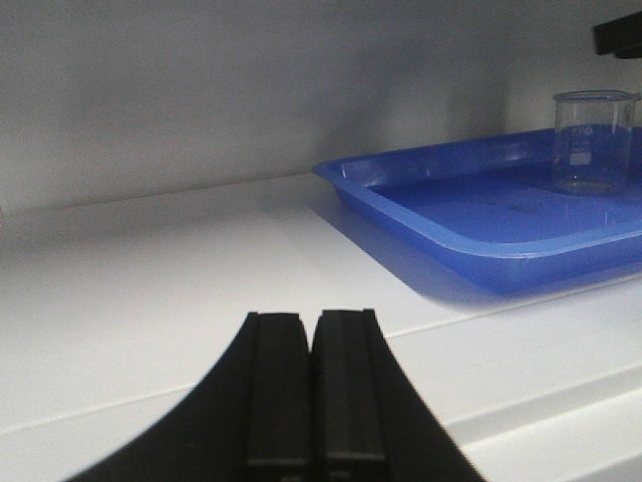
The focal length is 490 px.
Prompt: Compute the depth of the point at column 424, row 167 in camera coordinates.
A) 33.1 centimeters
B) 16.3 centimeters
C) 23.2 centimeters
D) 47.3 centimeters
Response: D

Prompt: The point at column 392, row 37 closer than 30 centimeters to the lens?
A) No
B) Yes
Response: A

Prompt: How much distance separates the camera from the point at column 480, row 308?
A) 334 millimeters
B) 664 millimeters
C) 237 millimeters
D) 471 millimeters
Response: C

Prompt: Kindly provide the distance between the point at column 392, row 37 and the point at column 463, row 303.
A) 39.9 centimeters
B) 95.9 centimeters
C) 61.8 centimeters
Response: A

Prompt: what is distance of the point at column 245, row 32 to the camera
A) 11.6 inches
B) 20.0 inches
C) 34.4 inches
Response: B

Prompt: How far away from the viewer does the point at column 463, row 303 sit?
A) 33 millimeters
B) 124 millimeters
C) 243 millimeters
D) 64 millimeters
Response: C

